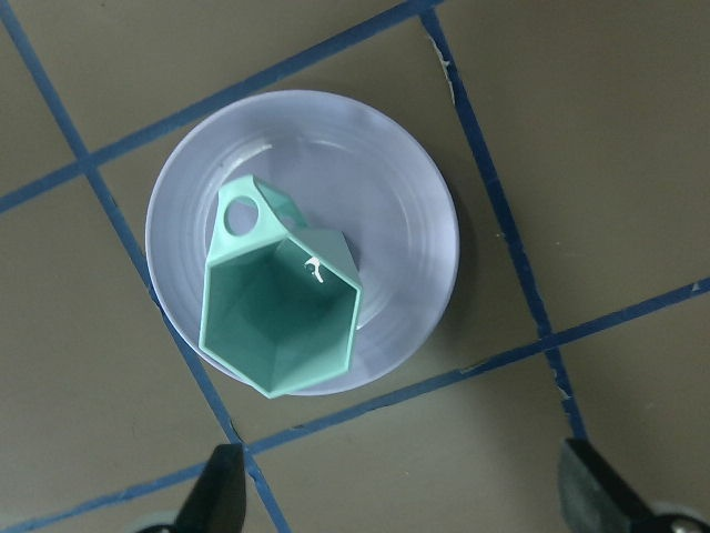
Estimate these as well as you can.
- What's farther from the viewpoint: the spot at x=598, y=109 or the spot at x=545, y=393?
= spot at x=545, y=393
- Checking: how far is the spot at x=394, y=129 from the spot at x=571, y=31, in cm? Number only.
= 12.2
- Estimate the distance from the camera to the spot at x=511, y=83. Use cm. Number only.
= 32.0
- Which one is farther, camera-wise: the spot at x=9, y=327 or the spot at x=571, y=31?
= spot at x=9, y=327
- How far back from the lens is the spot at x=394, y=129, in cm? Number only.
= 31.4
